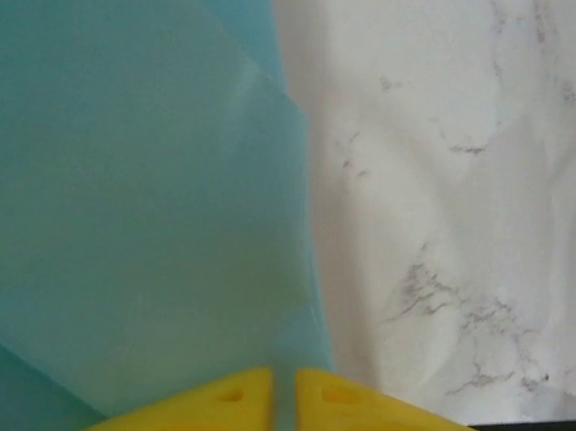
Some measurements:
* **pixel <18, 389> distance from lens (cm):** 6
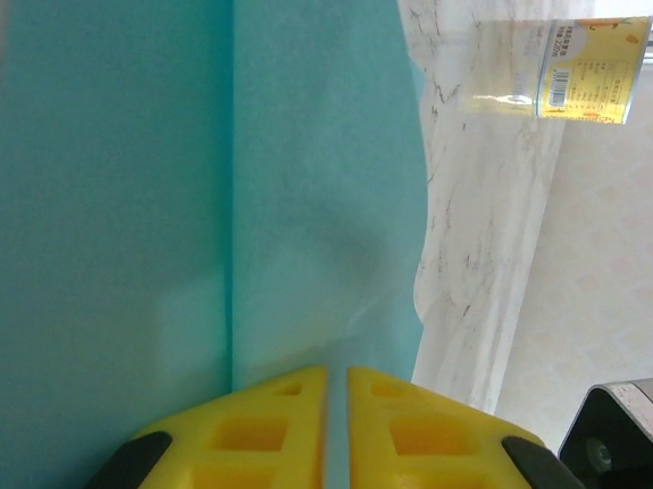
* **pixel <644, 480> distance from lens (cm):** 12
